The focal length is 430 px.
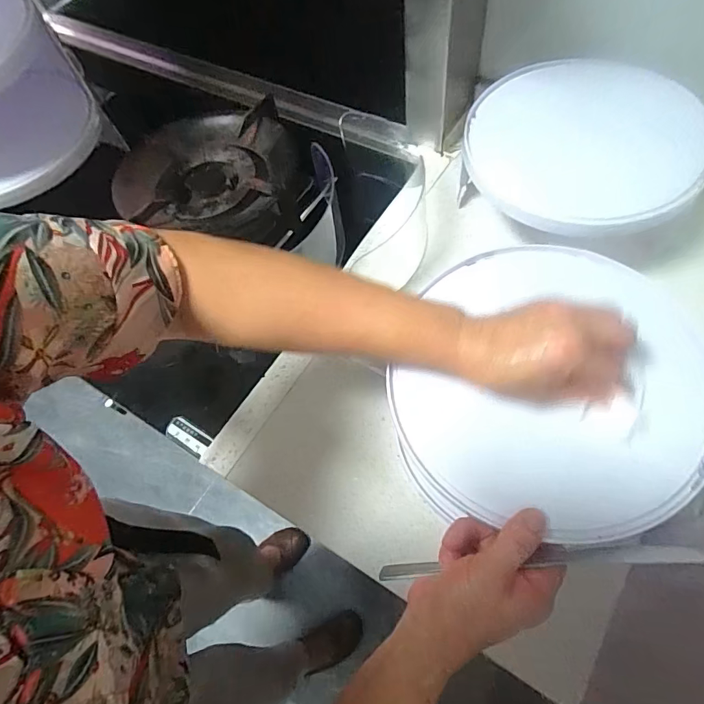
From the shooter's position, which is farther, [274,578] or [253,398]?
[274,578]

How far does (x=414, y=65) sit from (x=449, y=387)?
0.44m

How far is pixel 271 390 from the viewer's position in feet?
1.55

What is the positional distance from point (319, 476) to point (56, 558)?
0.768 ft

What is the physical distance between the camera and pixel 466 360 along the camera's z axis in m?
0.29

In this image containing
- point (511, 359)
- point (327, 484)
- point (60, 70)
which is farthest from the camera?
point (60, 70)

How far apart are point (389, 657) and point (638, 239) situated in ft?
1.66

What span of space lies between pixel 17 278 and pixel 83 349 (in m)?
0.05

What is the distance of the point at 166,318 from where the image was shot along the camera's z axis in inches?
11.10

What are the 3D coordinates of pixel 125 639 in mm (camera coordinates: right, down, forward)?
(-137, 175, 257)

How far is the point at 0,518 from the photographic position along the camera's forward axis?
0.684ft

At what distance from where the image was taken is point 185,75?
78.6 cm

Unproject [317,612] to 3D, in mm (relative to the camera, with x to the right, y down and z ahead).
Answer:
(-85, 660, 1048)

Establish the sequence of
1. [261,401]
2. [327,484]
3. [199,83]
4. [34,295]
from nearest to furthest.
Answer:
1. [34,295]
2. [327,484]
3. [261,401]
4. [199,83]

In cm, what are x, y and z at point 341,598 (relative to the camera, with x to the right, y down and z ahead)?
(-2.6, 63.3, 106.2)

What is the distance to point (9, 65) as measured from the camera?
1.743 feet

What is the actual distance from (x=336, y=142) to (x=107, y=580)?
24.09 inches

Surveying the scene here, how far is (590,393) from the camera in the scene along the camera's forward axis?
279 mm

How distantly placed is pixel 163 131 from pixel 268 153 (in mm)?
151

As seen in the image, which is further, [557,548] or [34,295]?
[557,548]

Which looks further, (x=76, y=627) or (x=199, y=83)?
(x=199, y=83)

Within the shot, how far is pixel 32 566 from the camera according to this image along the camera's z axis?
0.21 m

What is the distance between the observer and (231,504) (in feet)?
3.98
